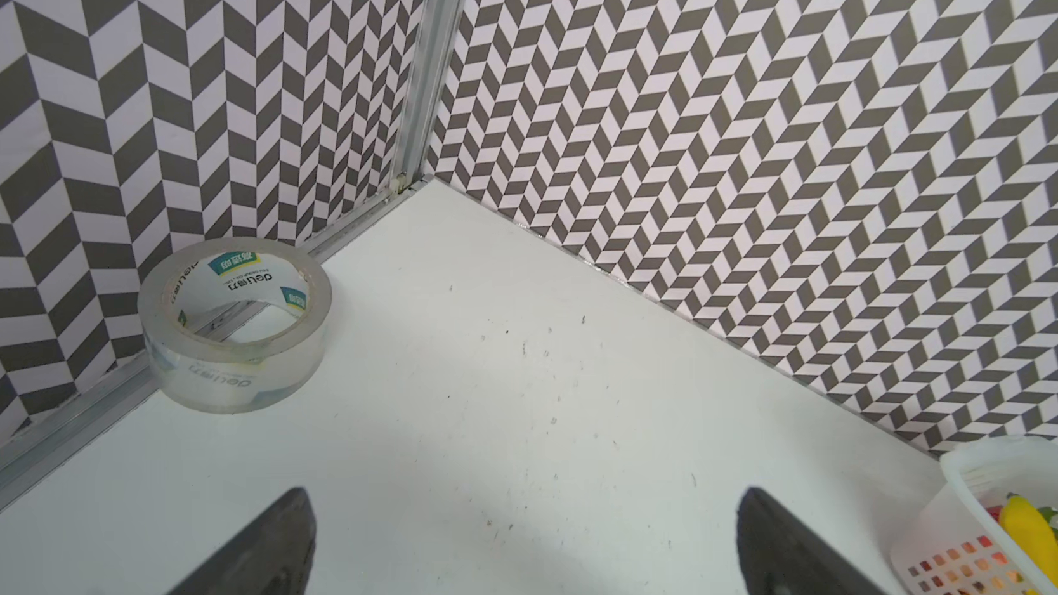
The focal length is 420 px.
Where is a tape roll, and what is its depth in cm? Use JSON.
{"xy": [226, 378], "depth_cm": 25.1}
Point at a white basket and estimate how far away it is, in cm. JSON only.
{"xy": [961, 566], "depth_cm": 32.4}
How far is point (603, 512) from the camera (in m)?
0.32
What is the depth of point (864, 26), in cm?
39.5
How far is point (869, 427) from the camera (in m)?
0.53
